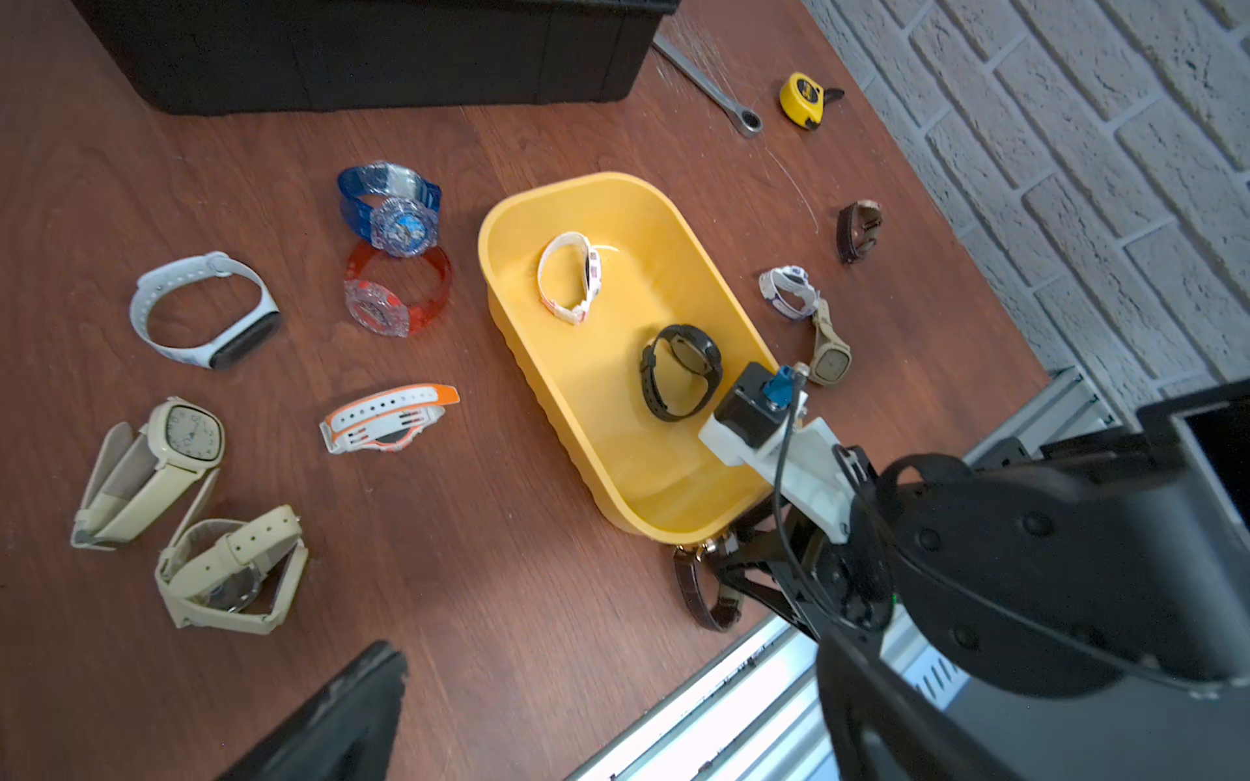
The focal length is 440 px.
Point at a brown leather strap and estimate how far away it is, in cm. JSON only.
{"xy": [722, 616], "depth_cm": 30.7}
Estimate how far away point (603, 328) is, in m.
0.351
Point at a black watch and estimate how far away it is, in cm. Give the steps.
Location: (692, 345)
Edges: (648, 405), (711, 339)
Size in the image = √((711 − 648)² + (405 − 339)²) = 91 px
True size ≈ 7.0 cm
Depth = focal length × true size ÷ size in the image = 440 × 7.0 ÷ 91 = 33.8 cm
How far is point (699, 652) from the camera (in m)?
0.302
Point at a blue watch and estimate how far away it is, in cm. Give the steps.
Location: (397, 226)
Edges: (340, 205), (437, 212)
Size in the image = √((437 − 340)² + (212 − 205)²) = 97 px
True size ≈ 6.1 cm
Depth = focal length × true size ÷ size in the image = 440 × 6.1 ÷ 97 = 27.7 cm
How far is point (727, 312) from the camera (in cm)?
33.8
